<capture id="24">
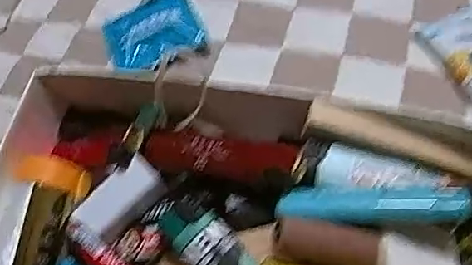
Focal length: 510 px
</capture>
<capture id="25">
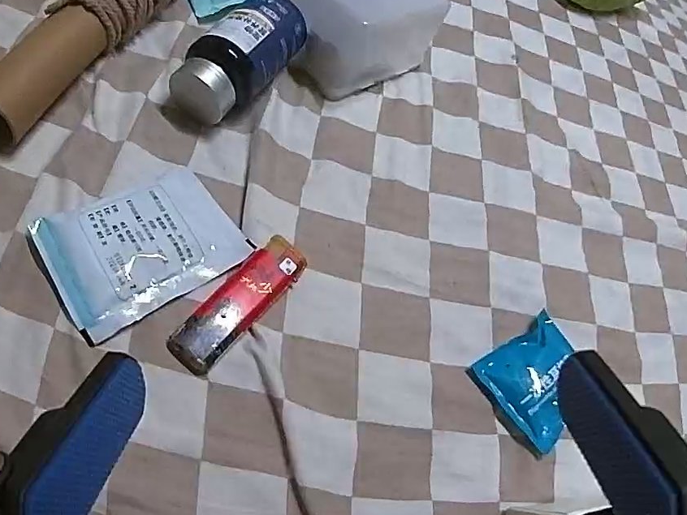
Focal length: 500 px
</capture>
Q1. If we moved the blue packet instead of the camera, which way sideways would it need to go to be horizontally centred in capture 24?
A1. right

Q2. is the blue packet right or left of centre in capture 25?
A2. right

